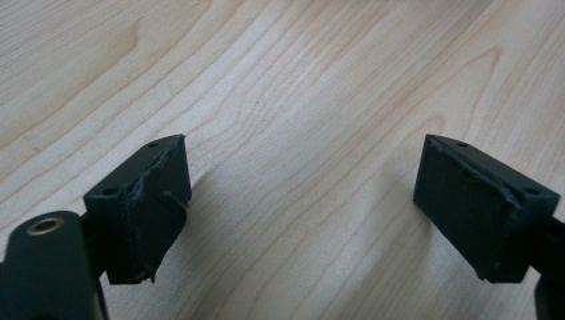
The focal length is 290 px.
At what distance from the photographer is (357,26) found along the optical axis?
0.13 m

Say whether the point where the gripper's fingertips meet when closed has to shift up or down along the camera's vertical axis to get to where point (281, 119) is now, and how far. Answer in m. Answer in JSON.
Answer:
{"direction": "up", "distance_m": 0.022}

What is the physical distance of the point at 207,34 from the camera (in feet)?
0.43

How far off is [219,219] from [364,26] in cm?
10.8

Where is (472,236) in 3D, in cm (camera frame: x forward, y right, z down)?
(6.3, 4.2, 1.7)

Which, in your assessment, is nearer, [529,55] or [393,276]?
[393,276]

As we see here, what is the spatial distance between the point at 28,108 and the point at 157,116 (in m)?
0.05

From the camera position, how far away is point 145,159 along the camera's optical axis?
73mm

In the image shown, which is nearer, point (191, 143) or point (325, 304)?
point (325, 304)

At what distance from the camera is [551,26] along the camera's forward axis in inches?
5.27

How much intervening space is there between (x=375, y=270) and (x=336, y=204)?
0.02 metres

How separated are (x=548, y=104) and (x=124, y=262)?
158 mm

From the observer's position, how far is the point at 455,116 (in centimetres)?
11.3

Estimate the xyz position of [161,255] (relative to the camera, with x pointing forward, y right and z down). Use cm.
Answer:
(7.2, -3.0, 2.4)

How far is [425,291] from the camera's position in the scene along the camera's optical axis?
87 millimetres

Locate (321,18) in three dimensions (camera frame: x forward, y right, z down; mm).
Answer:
(136, 19, -67)

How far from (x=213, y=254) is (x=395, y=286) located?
0.06 meters

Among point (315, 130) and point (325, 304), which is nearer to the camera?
point (325, 304)

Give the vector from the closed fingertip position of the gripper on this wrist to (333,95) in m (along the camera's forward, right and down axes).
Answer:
(0.005, 0.011, -0.033)

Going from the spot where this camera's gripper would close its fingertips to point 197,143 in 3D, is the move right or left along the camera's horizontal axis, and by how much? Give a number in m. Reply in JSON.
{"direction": "left", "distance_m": 0.042}

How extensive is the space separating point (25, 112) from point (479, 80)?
0.18m

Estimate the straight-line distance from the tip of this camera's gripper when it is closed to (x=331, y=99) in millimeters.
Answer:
33

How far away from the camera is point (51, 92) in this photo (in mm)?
117

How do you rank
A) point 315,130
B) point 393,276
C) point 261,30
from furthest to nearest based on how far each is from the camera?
point 261,30 → point 315,130 → point 393,276

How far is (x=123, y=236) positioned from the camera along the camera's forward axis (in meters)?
0.06

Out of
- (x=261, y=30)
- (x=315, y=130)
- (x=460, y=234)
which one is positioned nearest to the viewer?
(x=460, y=234)

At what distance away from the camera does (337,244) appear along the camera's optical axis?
93 millimetres
